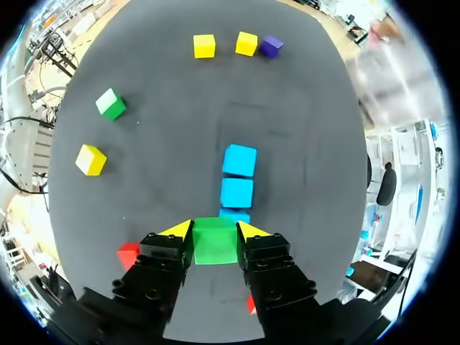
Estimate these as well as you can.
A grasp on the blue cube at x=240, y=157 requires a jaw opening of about 1.3 inches.
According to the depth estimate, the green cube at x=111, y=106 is 5.7 inches from the camera.
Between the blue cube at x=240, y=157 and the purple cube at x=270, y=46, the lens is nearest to the blue cube.
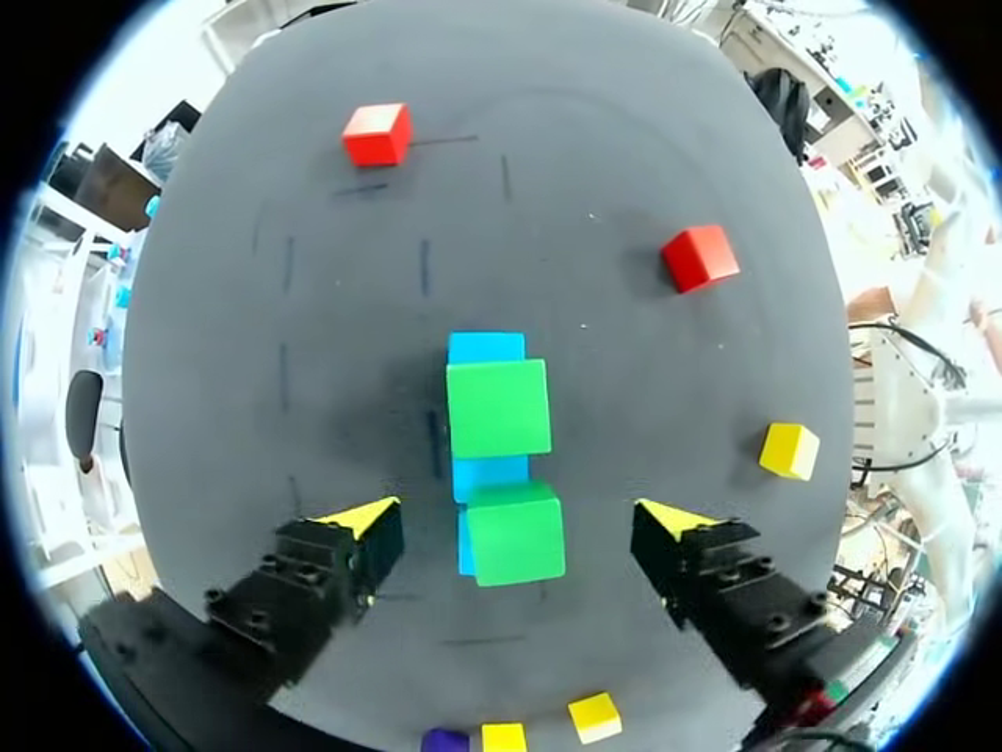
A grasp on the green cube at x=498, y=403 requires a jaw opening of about 1.2 inches.
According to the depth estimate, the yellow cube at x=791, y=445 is 5.9 inches from the camera.
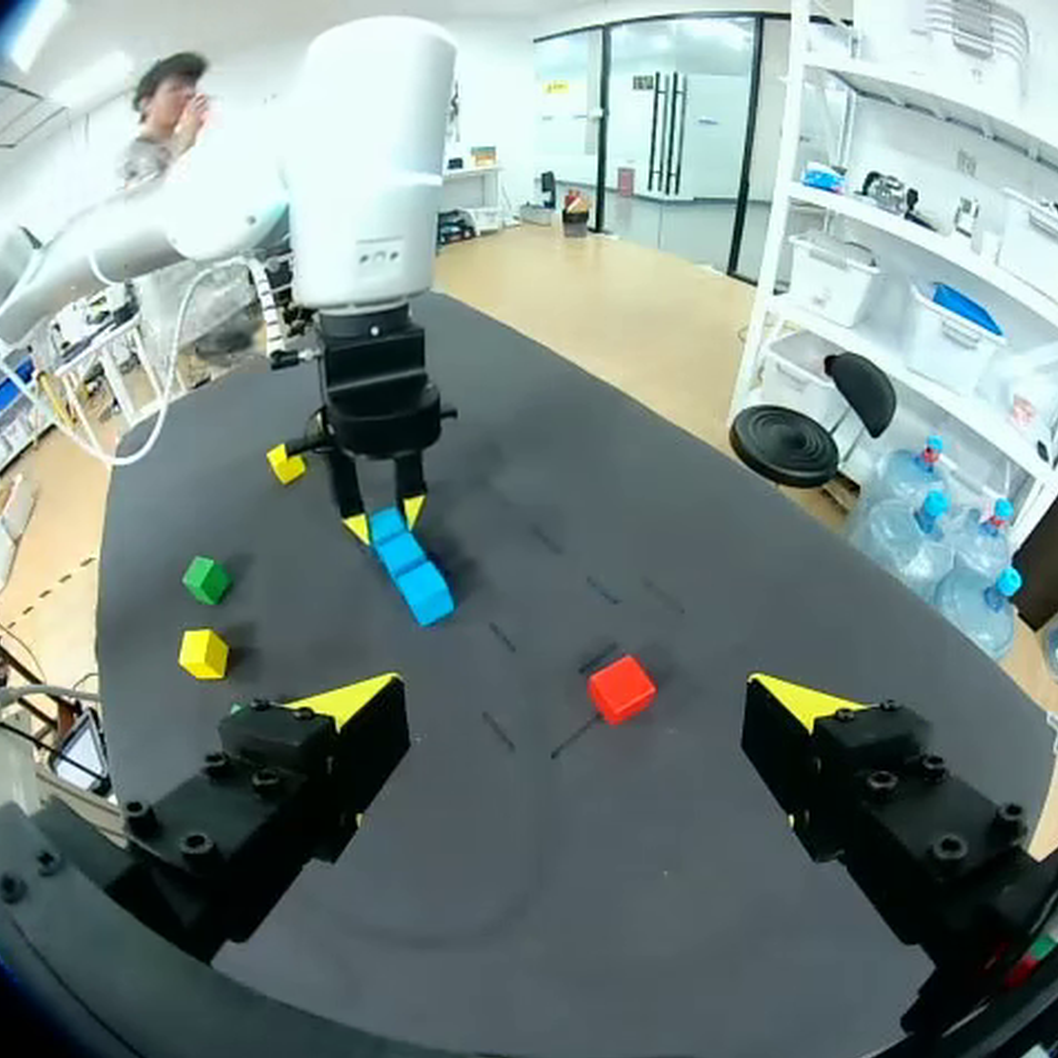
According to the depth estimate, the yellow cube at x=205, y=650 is 10.3 inches from the camera.
